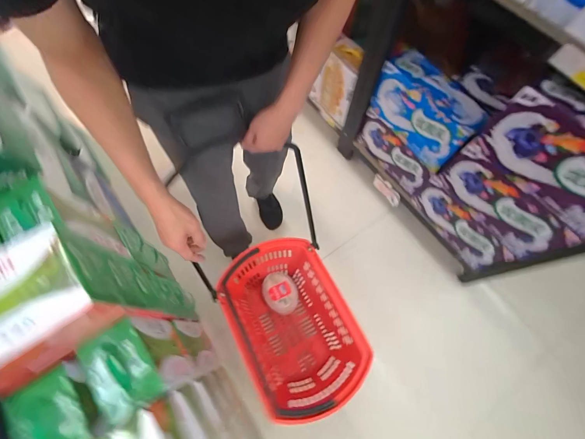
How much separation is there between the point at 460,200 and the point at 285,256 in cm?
61.7

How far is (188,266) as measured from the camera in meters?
1.301

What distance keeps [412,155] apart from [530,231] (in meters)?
0.433

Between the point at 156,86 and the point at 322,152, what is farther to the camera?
the point at 322,152

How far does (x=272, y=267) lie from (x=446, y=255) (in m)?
0.863

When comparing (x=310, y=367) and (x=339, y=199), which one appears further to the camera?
(x=339, y=199)

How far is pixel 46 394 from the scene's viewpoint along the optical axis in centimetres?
54.9

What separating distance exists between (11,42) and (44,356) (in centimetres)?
113.7

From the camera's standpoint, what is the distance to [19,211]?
604 millimetres

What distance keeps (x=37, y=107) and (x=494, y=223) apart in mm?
1552

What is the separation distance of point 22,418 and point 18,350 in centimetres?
16.3

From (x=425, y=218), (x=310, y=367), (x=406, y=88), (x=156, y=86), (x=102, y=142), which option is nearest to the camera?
(x=102, y=142)

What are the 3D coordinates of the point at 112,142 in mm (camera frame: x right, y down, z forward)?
(-252, -108, 395)

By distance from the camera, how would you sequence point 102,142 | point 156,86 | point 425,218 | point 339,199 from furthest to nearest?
point 339,199
point 425,218
point 156,86
point 102,142

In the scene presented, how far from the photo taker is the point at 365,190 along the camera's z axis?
1.365 m

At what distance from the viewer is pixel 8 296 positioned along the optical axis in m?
0.485

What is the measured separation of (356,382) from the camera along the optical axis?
733 millimetres

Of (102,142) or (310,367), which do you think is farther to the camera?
(310,367)

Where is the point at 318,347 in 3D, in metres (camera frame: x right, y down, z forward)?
(0.098, 0.475, 1.043)

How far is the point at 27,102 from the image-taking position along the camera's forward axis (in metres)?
0.916

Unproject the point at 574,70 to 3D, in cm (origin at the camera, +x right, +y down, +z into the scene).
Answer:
(53.7, -28.4, 53.4)

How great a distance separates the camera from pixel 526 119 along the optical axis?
2.075 feet

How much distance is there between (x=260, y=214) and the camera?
4.140 ft
